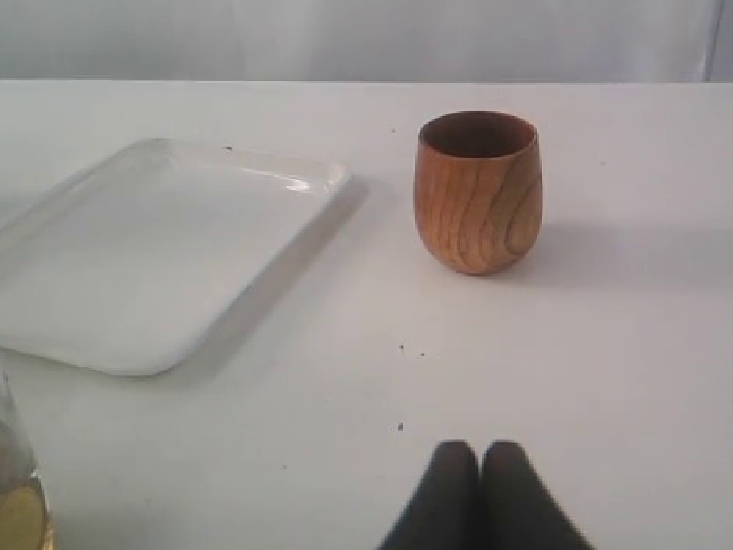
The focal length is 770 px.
Turned upside down by a half turn, would the image show the tray at x=132, y=254 in its left half? Answer in JSON.
=> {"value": "no"}
When the tray at x=132, y=254 is dragged toward the photo's centre, which side of it leads, right or left? Answer in JSON.
=> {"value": "right"}
